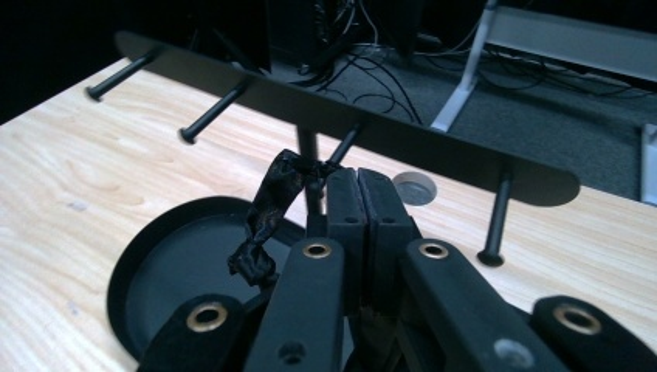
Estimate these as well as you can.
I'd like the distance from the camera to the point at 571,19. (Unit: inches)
Estimated at 47.8 inches.

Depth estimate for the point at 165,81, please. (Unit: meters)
0.533 meters, roughly.

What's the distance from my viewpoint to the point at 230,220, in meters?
0.344 meters.

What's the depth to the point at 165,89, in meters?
0.517 meters.

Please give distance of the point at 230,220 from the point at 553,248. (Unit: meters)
Estimated: 0.315 meters.

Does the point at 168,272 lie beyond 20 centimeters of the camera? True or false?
true

